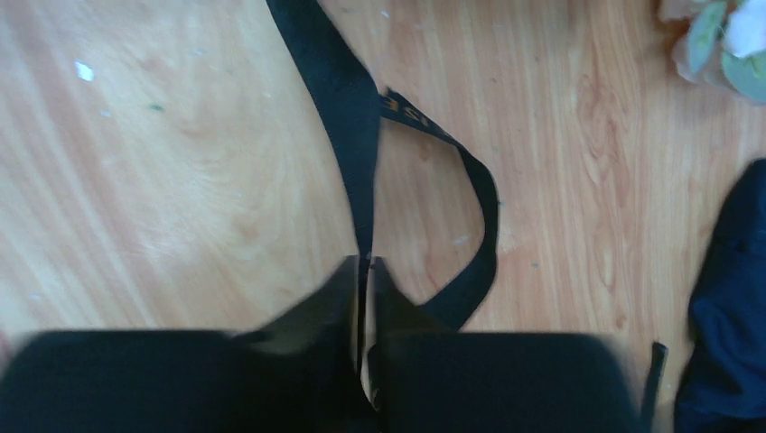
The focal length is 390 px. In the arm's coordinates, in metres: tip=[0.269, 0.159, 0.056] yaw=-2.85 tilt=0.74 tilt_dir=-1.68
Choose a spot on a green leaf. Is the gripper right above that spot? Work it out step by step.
Green leaf: at (705, 26)
Going straight down, the gripper lands at: (340, 240)
Error right in the image: about 0.162 m
Error up in the image: about 0.098 m
Image right, in the arm's axes = (cos(yaw), sin(yaw)) = (cos(-2.85), sin(-2.85)) = (-0.958, -0.287)
Image up, in the arm's axes = (-sin(yaw), cos(yaw)) = (0.287, -0.958)
Move = error right * image right + error up * image up = 0.162 * (-0.958, -0.287) + 0.098 * (0.287, -0.958) = (-0.127, -0.140) m
New position = tip + move = (0.269, 0.159) + (-0.127, -0.140) = (0.142, 0.019) m
Distance to move = sqrt((-0.127)^2 + (-0.140)^2) = 0.189 m
Lined up (within 0.02 m)? 0.189 >= 0.02, so no
